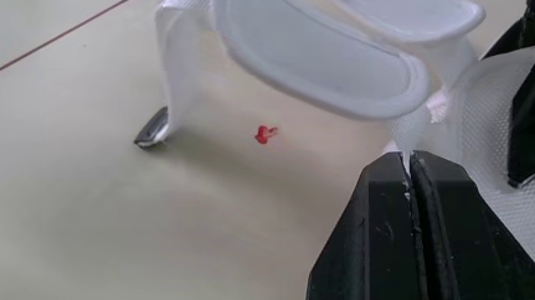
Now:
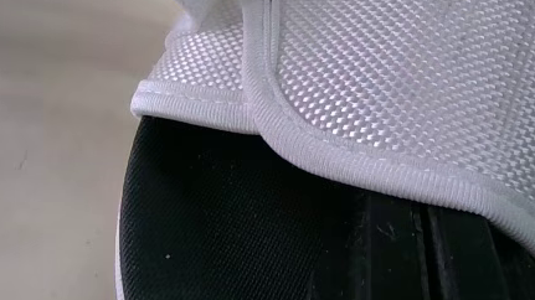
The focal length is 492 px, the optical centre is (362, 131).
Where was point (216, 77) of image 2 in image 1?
hidden
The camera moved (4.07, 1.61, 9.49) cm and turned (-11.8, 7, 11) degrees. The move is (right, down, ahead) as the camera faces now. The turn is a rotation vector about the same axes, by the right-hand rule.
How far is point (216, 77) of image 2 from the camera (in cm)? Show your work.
In image 1: hidden, so can't triangulate
Depth by eye: about 9.6 cm
